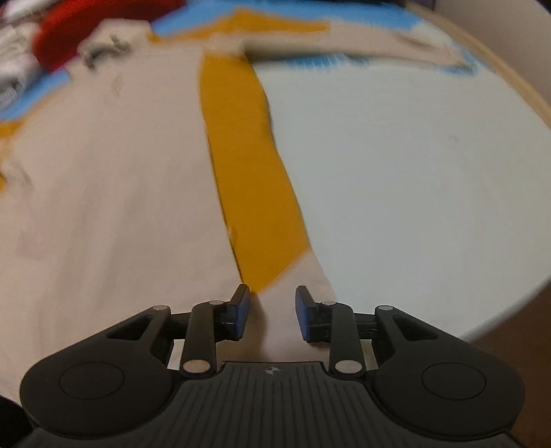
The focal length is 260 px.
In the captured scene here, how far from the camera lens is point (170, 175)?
0.735ft

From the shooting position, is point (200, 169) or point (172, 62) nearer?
point (200, 169)

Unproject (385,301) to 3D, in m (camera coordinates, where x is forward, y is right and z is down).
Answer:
(0.172, 0.082, 0.051)

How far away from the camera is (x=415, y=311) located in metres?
0.166

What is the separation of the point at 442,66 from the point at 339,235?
484 mm

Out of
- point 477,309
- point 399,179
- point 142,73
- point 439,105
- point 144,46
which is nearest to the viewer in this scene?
point 477,309

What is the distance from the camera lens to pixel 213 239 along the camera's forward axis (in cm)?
18.8

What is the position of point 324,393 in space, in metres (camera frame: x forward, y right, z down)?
(0.048, 0.011, 0.036)

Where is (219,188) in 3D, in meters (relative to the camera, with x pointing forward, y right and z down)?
(0.207, -0.045, -0.035)

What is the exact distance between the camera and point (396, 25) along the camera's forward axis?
19.52 inches

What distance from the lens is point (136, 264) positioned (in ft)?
0.621

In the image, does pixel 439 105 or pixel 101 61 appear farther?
pixel 101 61

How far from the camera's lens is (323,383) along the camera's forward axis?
0.051 meters

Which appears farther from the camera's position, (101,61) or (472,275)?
(101,61)

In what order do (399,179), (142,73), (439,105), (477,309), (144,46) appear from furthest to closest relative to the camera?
(144,46) → (142,73) → (439,105) → (399,179) → (477,309)

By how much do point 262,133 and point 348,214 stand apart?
110 mm

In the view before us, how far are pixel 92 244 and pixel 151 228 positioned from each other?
0.218 feet

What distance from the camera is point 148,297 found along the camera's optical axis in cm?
17.4

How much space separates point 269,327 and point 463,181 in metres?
0.247

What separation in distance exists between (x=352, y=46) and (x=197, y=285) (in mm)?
465

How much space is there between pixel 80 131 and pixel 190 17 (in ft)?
2.037

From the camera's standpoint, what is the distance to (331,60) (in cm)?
35.3

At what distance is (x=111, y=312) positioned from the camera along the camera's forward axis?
16.9cm
